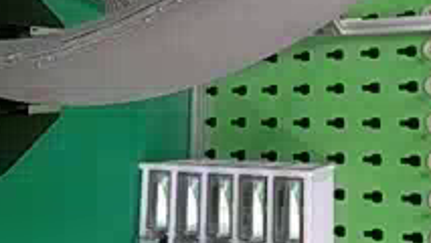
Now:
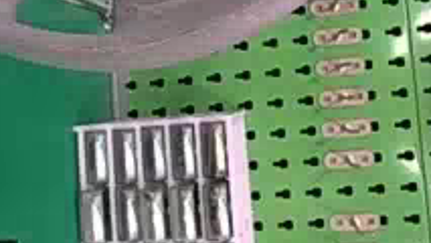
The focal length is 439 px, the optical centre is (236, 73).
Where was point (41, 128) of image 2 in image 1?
[100, 162]
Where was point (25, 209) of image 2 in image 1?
out of view
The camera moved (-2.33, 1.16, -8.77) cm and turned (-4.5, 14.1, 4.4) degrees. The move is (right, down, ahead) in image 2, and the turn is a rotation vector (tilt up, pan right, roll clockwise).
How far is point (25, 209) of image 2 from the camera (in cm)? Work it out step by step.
Same point in image 1: out of view, so can't triangulate
Depth: about 49.3 cm
